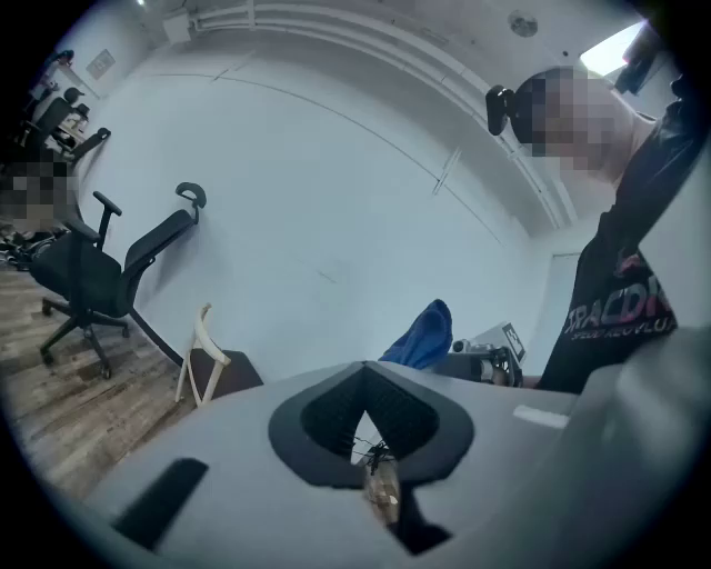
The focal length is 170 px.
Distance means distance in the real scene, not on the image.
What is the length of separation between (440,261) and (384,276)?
433mm

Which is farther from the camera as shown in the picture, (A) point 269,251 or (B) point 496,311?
(B) point 496,311

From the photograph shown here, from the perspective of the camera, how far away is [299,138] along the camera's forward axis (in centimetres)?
91.4

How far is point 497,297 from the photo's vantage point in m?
1.229

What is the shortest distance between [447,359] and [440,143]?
5.679 feet

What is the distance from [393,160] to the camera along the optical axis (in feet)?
3.414

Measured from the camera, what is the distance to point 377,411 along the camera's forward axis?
0.301 ft

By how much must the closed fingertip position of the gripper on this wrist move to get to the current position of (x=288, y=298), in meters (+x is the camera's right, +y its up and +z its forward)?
(-0.415, -0.036, 0.815)

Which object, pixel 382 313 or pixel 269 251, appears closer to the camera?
pixel 269 251

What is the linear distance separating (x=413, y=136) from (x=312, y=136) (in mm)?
805

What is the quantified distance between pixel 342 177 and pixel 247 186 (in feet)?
2.024

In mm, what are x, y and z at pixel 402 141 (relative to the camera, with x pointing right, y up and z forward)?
(343, 1102, 1055)

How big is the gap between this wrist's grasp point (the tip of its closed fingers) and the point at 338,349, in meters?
0.949

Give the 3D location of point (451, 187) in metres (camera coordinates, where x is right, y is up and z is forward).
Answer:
(0.742, 0.766, 1.133)

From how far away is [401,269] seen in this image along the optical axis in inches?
41.40

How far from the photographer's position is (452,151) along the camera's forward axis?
114.7 centimetres

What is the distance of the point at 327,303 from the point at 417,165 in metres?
1.198

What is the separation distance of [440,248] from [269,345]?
1.291m

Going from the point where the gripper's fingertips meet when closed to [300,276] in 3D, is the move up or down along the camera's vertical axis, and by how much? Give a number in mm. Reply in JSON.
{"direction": "up", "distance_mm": 93}

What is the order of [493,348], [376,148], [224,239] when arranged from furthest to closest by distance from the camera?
[376,148] → [224,239] → [493,348]

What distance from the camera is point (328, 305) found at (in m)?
0.969

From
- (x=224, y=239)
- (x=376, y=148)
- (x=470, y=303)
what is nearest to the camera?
(x=224, y=239)

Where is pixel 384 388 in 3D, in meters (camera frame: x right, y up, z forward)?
(0.015, -0.061, 0.087)

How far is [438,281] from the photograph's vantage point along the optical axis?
1105mm

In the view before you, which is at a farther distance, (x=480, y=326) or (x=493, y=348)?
(x=480, y=326)

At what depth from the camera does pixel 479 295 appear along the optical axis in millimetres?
1182

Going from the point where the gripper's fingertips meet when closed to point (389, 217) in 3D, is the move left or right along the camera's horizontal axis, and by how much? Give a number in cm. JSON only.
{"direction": "right", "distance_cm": 19.1}
